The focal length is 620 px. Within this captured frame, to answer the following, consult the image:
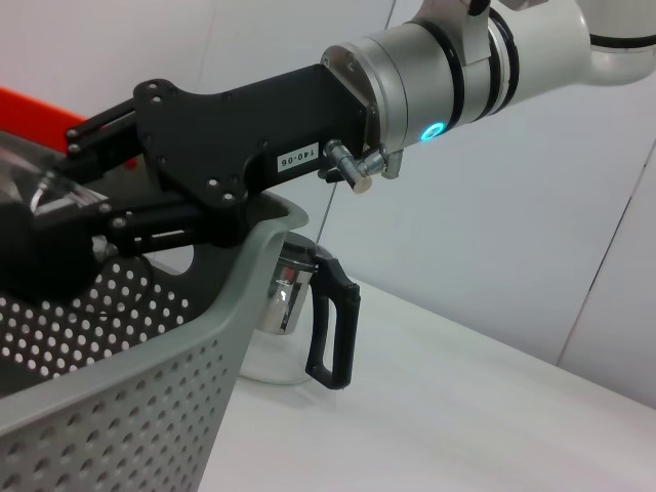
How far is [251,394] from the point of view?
20.63 inches

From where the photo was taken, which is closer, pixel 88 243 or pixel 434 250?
pixel 88 243

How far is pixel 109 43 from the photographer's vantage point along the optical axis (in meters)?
0.802

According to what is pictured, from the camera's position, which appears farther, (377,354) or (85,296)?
(377,354)

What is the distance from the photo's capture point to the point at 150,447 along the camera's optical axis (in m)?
0.235

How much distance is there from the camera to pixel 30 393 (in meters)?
0.158

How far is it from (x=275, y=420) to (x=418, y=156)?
526 mm

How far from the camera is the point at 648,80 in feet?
2.588

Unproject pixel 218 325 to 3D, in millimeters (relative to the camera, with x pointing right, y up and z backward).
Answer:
(-38, -28, -232)

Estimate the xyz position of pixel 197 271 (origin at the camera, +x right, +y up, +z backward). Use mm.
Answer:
(-69, -11, -344)

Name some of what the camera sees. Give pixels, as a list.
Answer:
- glass held cup (31, 190)

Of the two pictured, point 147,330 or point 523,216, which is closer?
point 147,330

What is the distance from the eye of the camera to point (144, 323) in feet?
1.177

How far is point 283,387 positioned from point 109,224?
13.01 inches

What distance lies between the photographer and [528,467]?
555mm

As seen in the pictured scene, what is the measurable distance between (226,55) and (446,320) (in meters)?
0.472

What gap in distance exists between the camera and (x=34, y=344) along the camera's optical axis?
38.7 cm

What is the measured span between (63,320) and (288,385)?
232 millimetres
